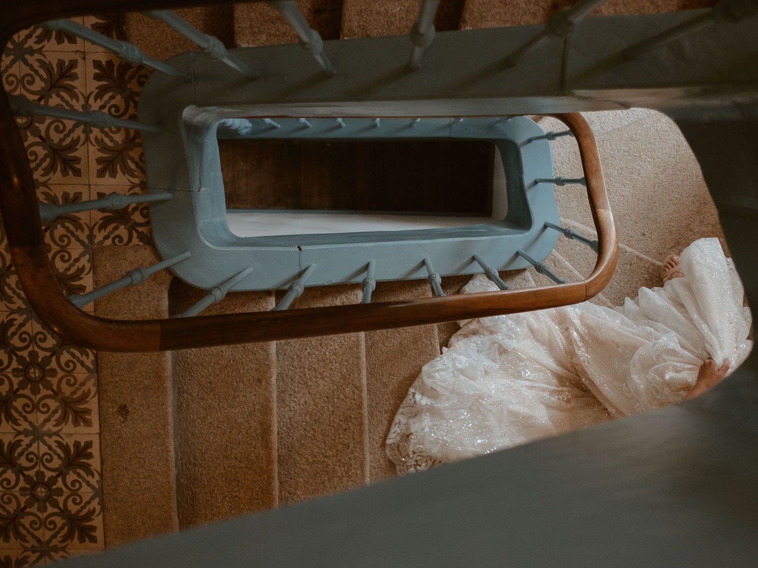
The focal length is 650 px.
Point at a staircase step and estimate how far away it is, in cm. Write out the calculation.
Position in the image: (136, 408)
Edge pixels: (129, 248), (140, 537)
Apparent size = √((140 - 129)² + (537 - 248)²) = 289 px
Actual size ≈ 59.2 cm
Distance = focal length · actual size / apparent size = 650 · 59.2 / 289 = 133.1 cm
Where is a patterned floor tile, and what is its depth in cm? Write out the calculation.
Position in the image: (70, 491)
Edge pixels: (69, 435), (74, 548)
Apparent size = √((74 - 69)² + (548 - 435)²) = 113 px
Actual size ≈ 23.4 cm
Distance = focal length · actual size / apparent size = 650 · 23.4 / 113 = 134.6 cm
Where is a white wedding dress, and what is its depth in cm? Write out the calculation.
Position in the image: (572, 365)
Edge pixels: (389, 435), (741, 302)
Apparent size = √((741 - 389)² + (435 - 302)²) = 376 px
Actual size ≈ 91.0 cm
Distance = focal length · actual size / apparent size = 650 · 91.0 / 376 = 157.3 cm
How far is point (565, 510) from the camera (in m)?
0.580
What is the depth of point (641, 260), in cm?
190.5
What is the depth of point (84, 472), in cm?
134.4
